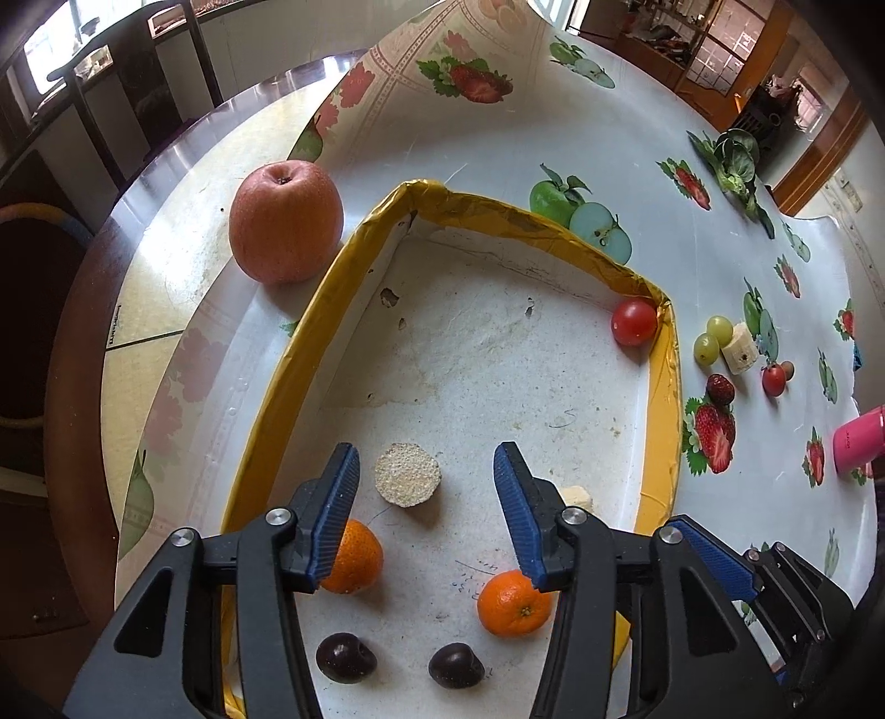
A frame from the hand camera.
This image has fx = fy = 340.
In a photo editor, should I drag the cherry tomato at (634, 321) left or right to bring it horizontally closer to the red apple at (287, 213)?
Left
If the arm on the image's left takes whichever of the two is further left, which does it take, the cherry tomato at (634, 321) or the red apple?
The red apple
If a claw at its widest opening fit the red apple with no room to spare, could it pick up the cherry tomato at (634, 321)?
Yes
Which of the cherry tomato at (634, 321) or the red apple would be the wrong answer to 'which is bigger in real life?'
The cherry tomato
